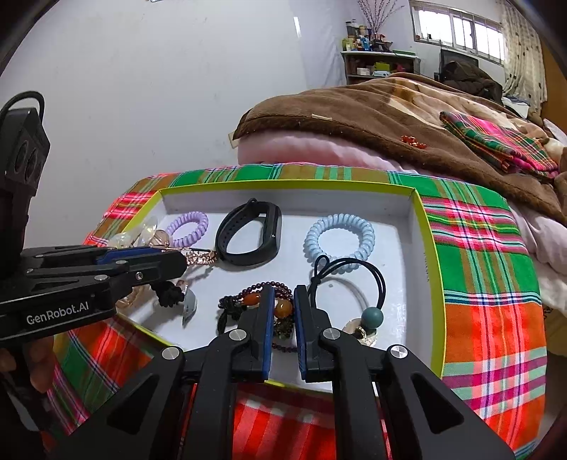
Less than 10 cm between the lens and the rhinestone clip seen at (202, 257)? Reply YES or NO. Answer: NO.
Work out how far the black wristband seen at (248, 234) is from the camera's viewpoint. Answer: 19.5 cm.
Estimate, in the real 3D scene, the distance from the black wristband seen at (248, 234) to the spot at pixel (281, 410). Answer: 14.5 cm.
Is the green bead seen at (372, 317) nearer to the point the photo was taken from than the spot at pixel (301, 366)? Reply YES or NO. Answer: NO.
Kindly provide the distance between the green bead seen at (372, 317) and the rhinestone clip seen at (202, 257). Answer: 13.1 cm.
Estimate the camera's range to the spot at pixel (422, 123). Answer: 38.7 cm.
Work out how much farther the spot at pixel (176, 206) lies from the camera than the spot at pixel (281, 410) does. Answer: 15.0 cm.
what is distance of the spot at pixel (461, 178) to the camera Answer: 25.2 cm.
